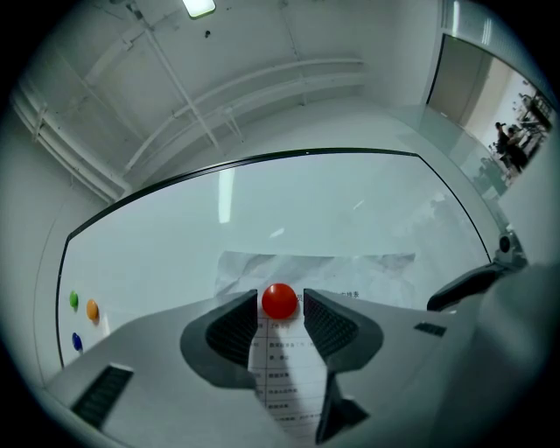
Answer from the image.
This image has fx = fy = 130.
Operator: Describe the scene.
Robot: A gripper reaches toward a round magnet on a whiteboard, where a sheet of printed paper is also attached. A few other colourful round magnets sit on the left side of the board. The room has pale walls, pipes overhead and a glass-like partition on the right.
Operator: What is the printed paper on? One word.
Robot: Whiteboard
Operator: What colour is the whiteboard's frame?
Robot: Black
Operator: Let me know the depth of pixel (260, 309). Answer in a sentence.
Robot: I'd estimate 4.0 inches.
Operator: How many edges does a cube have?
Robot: A cube has twelve edges.
